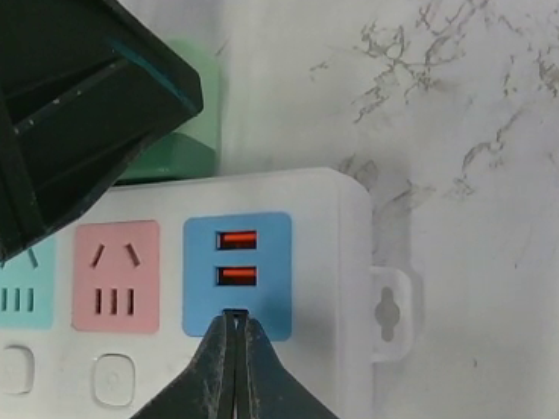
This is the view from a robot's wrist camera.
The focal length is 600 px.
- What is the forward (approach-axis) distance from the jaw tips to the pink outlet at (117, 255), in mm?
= 36
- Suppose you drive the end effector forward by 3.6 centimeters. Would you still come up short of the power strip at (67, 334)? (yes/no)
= No.
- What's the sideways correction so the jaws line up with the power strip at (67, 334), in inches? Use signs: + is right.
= -2.1
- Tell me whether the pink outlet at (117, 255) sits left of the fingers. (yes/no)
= Yes.
